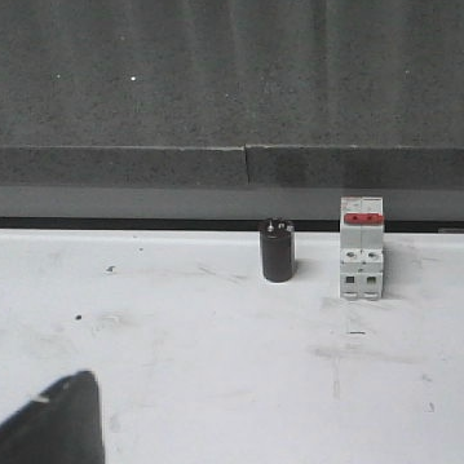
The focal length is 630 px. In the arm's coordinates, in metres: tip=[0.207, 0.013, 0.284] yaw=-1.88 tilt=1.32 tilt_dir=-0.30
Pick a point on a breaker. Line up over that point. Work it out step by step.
Breaker: at (359, 224)
Going straight down, the gripper lands: below the image
Gap right in the image ≈ 0.036 m
Gap up in the image ≈ 0.357 m
Image right, in the arm's axes = (cos(yaw), sin(yaw)) = (cos(-1.88), sin(-1.88)) = (-0.304, -0.953)
Image up, in the arm's axes = (-sin(yaw), cos(yaw)) = (0.953, -0.304)
Move = gap right × image right + gap up × image up = 0.036 × (-0.304, -0.953) + 0.357 × (0.953, -0.304) = (0.329, -0.143) m
Goal = tip + move = (0.207, 0.013) + (0.329, -0.143) = (0.536, -0.130) m
Distance to move = √(0.329² + (-0.143)²) = 0.359 m
Lined up before moving (within 0.02 m)? 0.359 ≥ 0.02, so no
